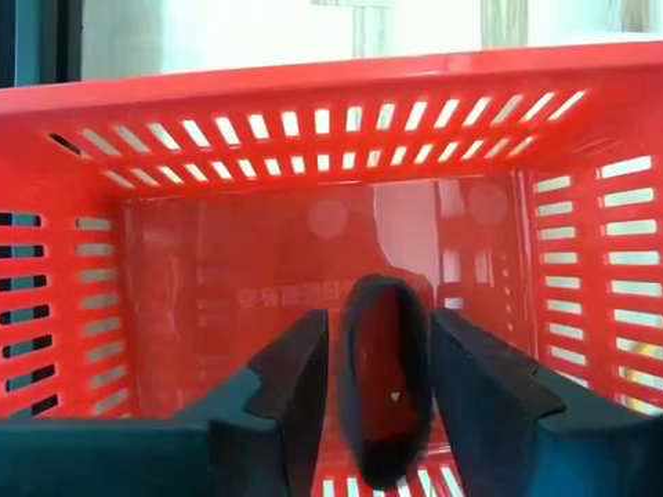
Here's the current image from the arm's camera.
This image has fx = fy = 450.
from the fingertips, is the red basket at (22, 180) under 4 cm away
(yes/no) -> no
